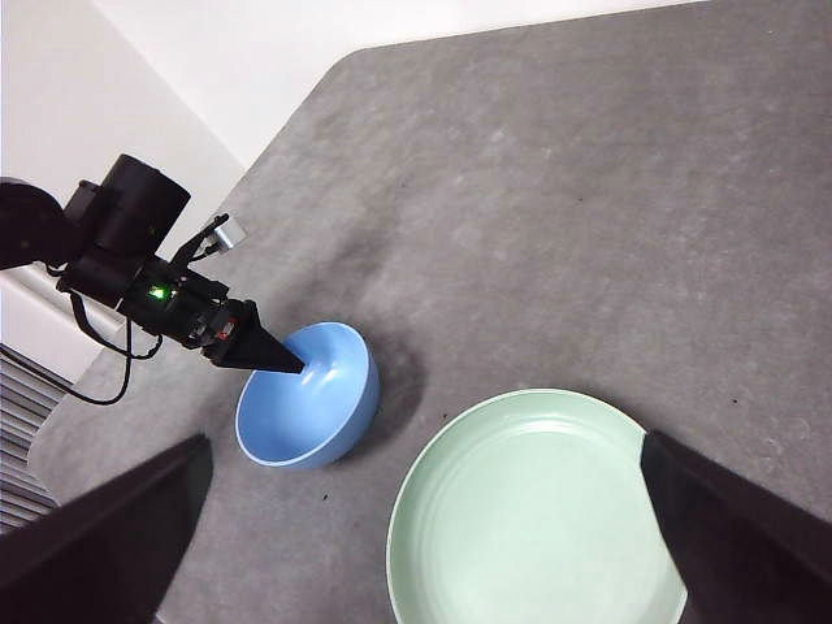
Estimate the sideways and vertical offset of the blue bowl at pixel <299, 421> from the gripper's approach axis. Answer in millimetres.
left by 116 millimetres, down by 217 millimetres
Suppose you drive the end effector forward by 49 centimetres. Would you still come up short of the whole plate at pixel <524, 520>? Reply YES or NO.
NO
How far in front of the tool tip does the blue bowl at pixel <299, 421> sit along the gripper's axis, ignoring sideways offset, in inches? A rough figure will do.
14 inches
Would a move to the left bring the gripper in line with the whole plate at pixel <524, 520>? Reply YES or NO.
NO
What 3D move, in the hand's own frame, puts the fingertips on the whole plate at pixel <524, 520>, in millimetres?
right by 66 millimetres, down by 206 millimetres, forward by 217 millimetres
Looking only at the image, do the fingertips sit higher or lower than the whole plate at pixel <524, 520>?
higher
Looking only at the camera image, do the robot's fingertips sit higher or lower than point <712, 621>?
higher
